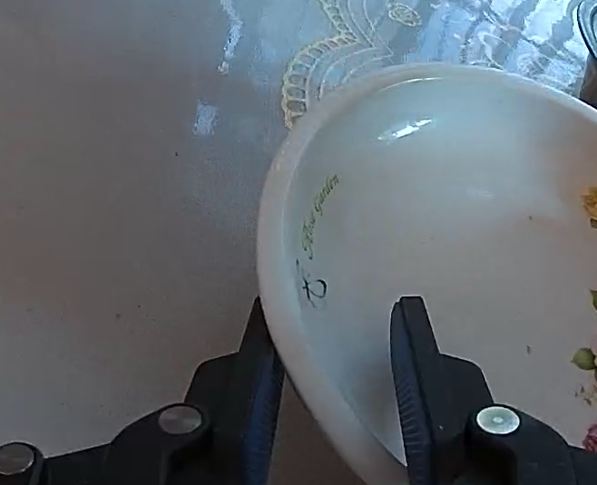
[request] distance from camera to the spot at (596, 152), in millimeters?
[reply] 170
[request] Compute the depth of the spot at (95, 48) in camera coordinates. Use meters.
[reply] 0.202
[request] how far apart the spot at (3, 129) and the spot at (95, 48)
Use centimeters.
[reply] 5.4
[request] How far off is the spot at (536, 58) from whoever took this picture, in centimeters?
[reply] 29.6
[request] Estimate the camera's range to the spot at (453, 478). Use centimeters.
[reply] 7.3
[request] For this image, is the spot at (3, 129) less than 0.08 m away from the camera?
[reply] no
